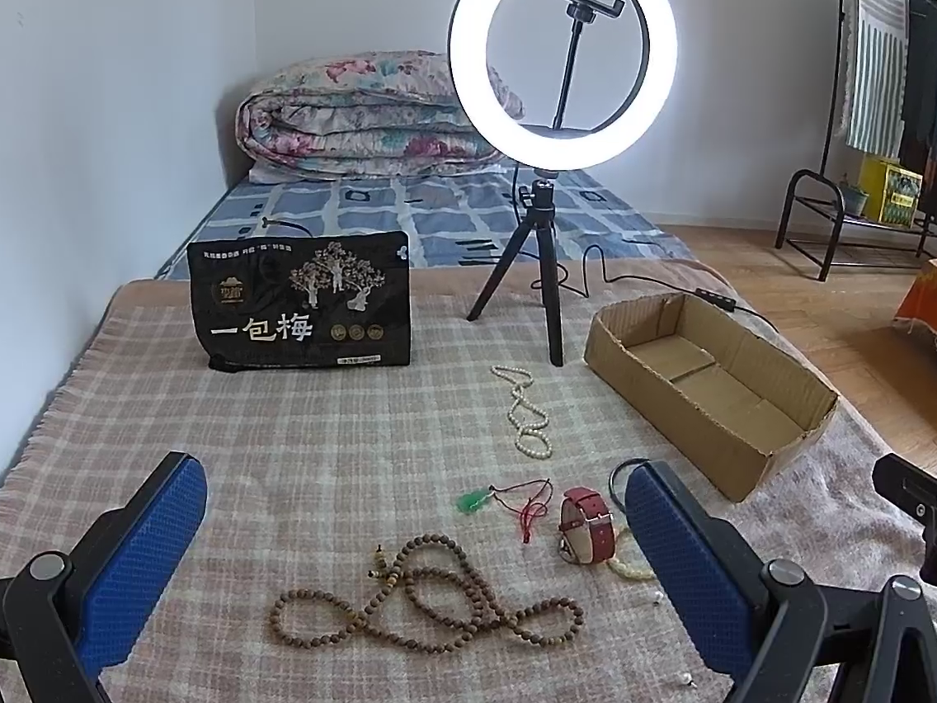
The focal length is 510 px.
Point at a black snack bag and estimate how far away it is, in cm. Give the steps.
Pixel: (273, 304)
Opposite edges: (192, 306), (408, 297)
Span in the image = √((408 - 192)² + (306 - 297)²) = 216 px
Physical span ≈ 23.3 cm
Depth = focal length · physical span / span in the image = 510 · 23.3 / 216 = 55.0 cm
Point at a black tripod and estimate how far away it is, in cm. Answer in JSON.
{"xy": [584, 9], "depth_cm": 40.2}
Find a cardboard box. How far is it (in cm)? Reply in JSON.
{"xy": [722, 393], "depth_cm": 48.9}
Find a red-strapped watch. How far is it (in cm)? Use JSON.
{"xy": [584, 519], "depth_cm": 31.7}
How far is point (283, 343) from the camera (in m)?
0.539
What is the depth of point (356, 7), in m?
1.484
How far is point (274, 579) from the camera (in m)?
0.324
